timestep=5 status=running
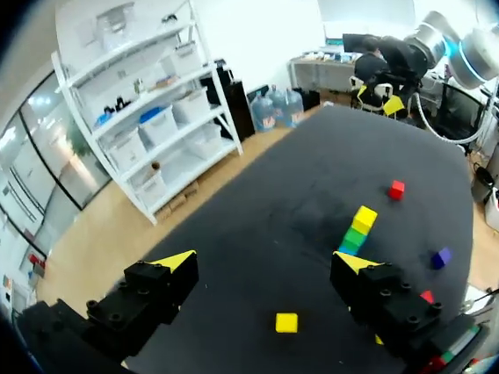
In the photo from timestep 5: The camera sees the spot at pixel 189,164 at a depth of 66.8 in.
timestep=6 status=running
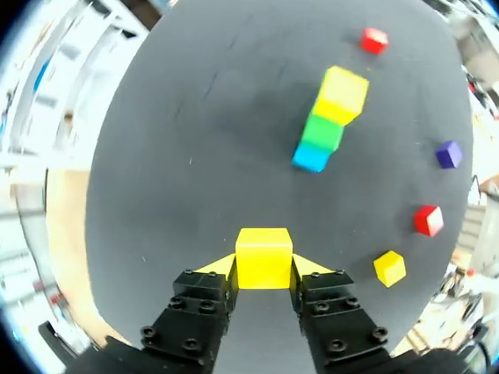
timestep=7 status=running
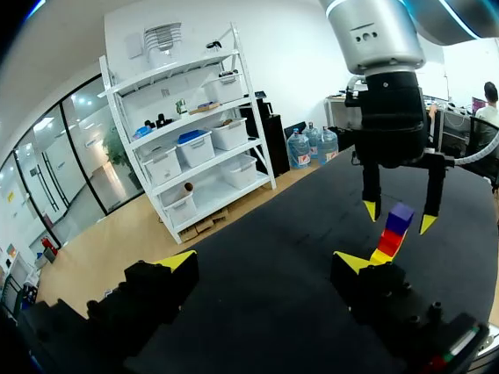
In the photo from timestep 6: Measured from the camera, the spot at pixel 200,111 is 8.6 in away.
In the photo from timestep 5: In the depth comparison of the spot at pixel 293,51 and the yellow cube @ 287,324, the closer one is the yellow cube @ 287,324.
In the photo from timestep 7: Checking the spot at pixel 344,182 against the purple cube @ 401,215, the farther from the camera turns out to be the spot at pixel 344,182.
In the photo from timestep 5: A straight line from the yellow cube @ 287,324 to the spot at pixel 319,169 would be 15.0 in long.
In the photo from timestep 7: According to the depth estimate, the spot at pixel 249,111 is 69.3 in from the camera.
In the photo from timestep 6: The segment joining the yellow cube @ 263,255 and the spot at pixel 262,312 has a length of 6.7 in.
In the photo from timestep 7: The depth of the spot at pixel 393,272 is 2.2 in.
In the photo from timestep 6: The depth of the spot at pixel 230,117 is 8.3 in.
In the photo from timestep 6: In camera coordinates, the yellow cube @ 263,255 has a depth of 3.8 in.
